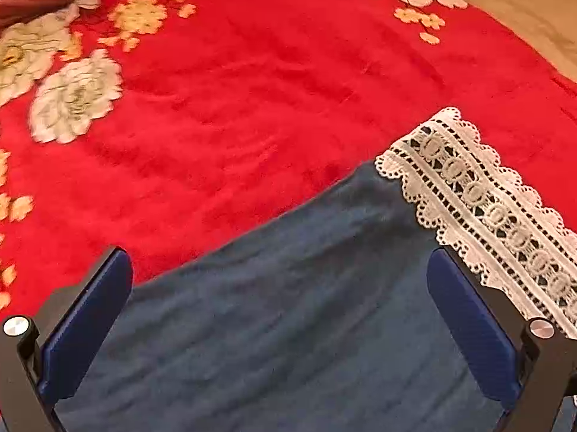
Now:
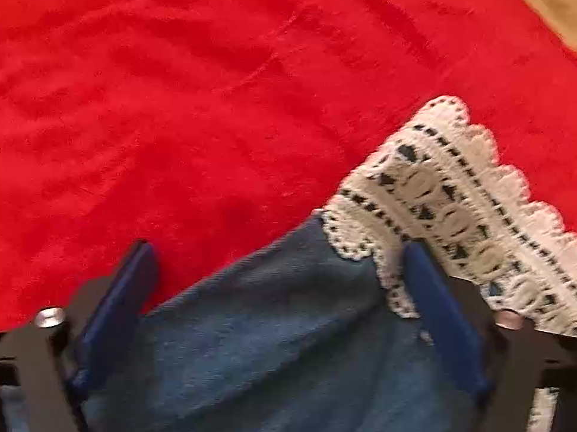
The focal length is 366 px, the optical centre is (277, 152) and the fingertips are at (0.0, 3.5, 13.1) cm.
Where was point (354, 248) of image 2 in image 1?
[390, 173]
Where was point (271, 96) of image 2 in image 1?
[353, 114]
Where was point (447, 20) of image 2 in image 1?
[460, 65]
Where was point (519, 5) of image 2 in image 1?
[520, 48]
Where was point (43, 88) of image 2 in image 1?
[208, 107]
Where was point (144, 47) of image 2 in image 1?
[273, 85]
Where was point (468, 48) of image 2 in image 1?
[472, 82]
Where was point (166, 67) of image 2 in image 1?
[290, 98]
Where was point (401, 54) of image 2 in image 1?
[428, 89]
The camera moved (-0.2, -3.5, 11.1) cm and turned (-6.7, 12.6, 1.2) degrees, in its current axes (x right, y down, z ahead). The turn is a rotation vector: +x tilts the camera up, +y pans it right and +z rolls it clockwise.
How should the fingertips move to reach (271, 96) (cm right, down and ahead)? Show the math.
Match in image 1: (353, 114)
Lens distortion: small
Without the rotation = (353, 114) rotated by (6.7, -12.6, -1.2) degrees = (271, 70)
Parallax in y = 70 - 96 = -26 px
Pixels from centre = 70 - 152 = -82 px
Depth = (focal length * move down - pixels from centre * move ahead) / parallax = (366 * (-3.5) - (-82) * 11.1) / (-26) = (-1281 - (-910.2)) / (-26) = -370.8 / (-26) = 14.3 cm
Right of the camera = (x - centre x) * depth / focal length = (271 - 277) * 14.3 / 366 = -0.2 cm
Down from the camera = (y - centre y) * depth / focal length = (96 - 152) * 14.3 / 366 = -2.2 cm
From the fingertips = (right, down, depth) - fingertips = (-0.2, -2.2, 14.3) - (0.0, 3.5, 13.1) = (-0.2, -5.7, 1.2) cm
Between the fingers? no
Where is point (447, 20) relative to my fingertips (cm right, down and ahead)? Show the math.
Match in image 1: (460, 65)
Lens distortion: too large to triangulate
Depth by eye: about 16.5 cm
Right of the camera: about 8.8 cm
Down from the camera: about -6.8 cm
From the fingertips = (right, down, depth) - fingertips = (8.8, -6.8, 16.5) - (0.0, 3.5, 13.1) = (8.8, -10.3, 3.4) cm
Between the fingers? no
